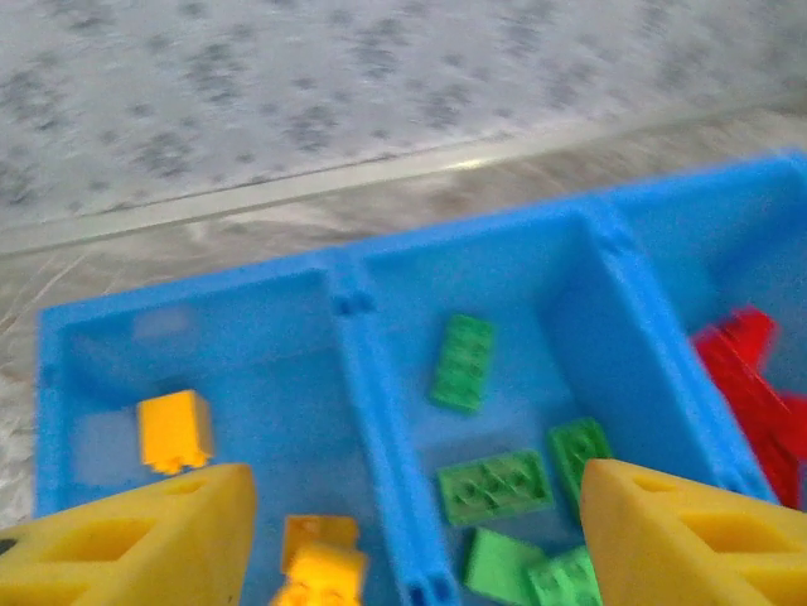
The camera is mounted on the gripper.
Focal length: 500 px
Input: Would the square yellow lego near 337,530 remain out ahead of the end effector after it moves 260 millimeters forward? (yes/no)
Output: no
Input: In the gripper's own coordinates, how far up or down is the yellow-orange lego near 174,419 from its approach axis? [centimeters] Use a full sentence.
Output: The up/down move of the end effector in its own frame that lines it up with the yellow-orange lego near 174,419 is 12.1 centimeters down.
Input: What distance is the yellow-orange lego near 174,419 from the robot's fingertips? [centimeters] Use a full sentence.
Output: The yellow-orange lego near 174,419 sits 25.4 centimeters from the gripper's fingertips.
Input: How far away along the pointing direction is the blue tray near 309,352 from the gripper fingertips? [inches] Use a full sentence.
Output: Projected onto the approach axis, the distance from the fingertips to the blue tray near 309,352 comes to 9.2 inches.
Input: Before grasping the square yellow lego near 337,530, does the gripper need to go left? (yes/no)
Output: yes
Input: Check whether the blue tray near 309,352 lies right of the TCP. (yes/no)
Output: no
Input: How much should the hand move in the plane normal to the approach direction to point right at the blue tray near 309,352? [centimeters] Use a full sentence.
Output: In the gripper's own frame, pointing the fingers straight at the blue tray near 309,352 calls for a shift of 7.5 centimeters left and 11.2 centimeters down.
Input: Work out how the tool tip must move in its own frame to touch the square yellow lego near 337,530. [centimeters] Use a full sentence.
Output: Using the gripper's own axes, the move from the fingertips to the square yellow lego near 337,530 is 4.5 centimeters left, 16.9 centimeters down and 13.0 centimeters forward.
